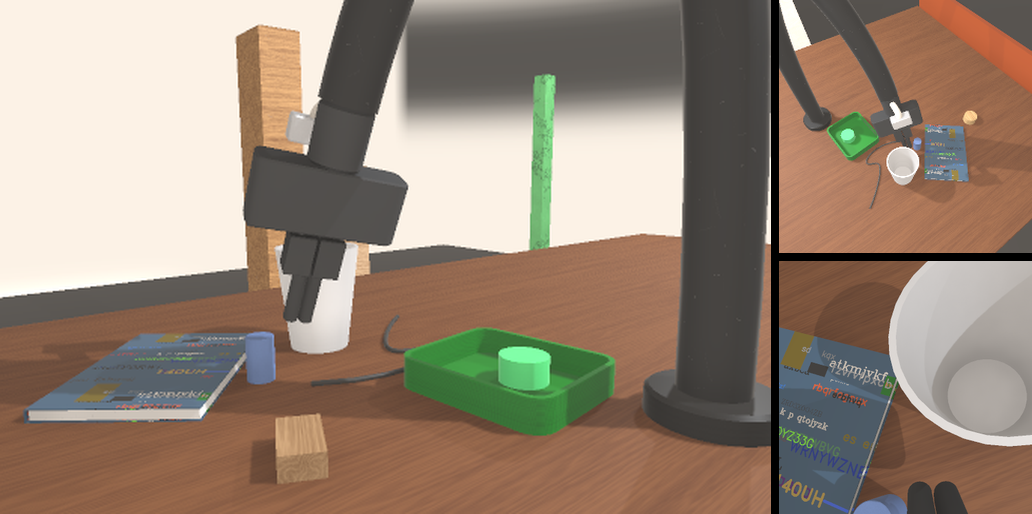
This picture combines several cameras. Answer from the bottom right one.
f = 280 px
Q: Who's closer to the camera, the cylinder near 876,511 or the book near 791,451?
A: the cylinder
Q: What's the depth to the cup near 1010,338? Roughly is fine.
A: 0.17 m
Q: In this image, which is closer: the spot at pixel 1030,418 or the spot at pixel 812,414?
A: the spot at pixel 1030,418
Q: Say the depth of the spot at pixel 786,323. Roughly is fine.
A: 0.25 m
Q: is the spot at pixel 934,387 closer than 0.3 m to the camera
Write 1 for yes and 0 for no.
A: 1
